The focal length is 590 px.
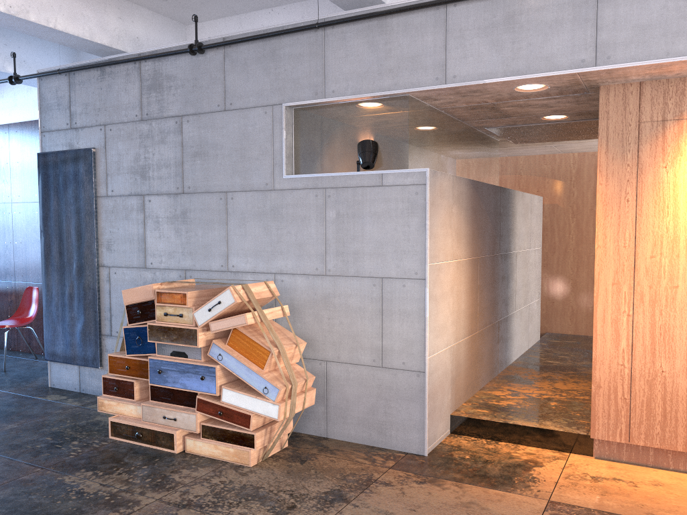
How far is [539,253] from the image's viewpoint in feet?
26.5

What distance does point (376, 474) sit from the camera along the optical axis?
4.13 meters

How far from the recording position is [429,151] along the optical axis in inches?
192

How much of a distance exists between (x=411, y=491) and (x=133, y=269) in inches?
137

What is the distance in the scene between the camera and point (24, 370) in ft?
23.6

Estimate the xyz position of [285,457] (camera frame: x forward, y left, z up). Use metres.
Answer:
(4.43, 0.62, -1.40)

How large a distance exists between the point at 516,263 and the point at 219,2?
13.9 ft

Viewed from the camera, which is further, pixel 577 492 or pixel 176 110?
pixel 176 110

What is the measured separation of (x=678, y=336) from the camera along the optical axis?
4.08 m

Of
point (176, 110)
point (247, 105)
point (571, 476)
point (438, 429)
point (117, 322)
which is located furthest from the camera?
point (117, 322)

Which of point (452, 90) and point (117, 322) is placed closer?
point (452, 90)

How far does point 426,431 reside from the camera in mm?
4448

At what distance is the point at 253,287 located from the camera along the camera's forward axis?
4435 millimetres

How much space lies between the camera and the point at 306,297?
16.0 feet

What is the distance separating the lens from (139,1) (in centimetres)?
590

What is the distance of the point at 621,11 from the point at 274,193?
2841 millimetres

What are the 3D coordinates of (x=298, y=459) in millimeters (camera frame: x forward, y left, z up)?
(4410, 518, -1400)

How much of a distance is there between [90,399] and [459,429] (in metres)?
3.69

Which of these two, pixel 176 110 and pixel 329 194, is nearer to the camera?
pixel 329 194

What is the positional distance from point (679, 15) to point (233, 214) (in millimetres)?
3580

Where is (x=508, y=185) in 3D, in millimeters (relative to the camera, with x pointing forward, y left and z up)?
(8965, -2102, 1284)

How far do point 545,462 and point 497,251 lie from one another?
7.84 feet

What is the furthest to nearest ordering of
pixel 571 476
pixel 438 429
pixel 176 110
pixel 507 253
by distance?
1. pixel 507 253
2. pixel 176 110
3. pixel 438 429
4. pixel 571 476
